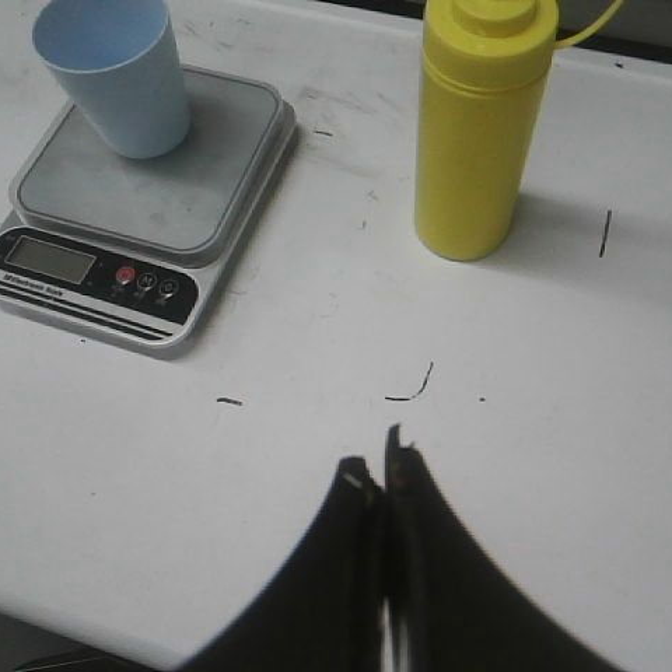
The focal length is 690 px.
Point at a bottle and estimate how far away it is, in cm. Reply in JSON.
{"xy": [487, 48], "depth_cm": 30.7}
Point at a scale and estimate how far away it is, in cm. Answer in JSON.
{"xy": [116, 248], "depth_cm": 42.9}
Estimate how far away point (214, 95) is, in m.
0.469
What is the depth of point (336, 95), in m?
0.519
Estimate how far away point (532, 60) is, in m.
0.314
